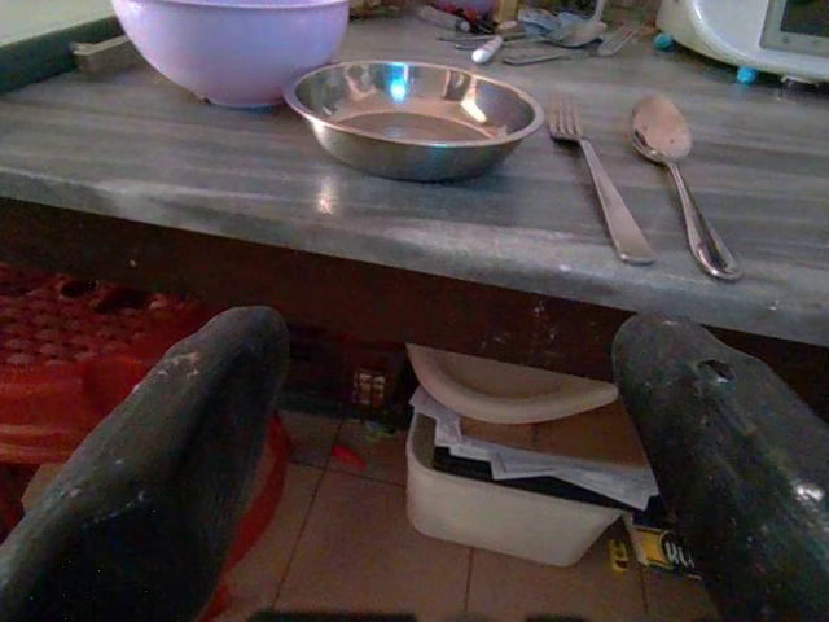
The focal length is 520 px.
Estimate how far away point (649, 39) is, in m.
0.652
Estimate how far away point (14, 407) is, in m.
0.452
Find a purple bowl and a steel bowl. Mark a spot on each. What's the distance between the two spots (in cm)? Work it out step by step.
Purple bowl: at (235, 52), depth ≈ 28.7 cm
Steel bowl: at (421, 122), depth ≈ 32.3 cm
Difference across the image ≈ 10.7 cm
Depth difference = 32.3 - 28.7 = 3.6 cm
Total distance = sqrt(difference across the image^2 + depth difference^2) = sqrt(10.7^2 + 3.6^2) = 11.3 cm
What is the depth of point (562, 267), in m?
0.227
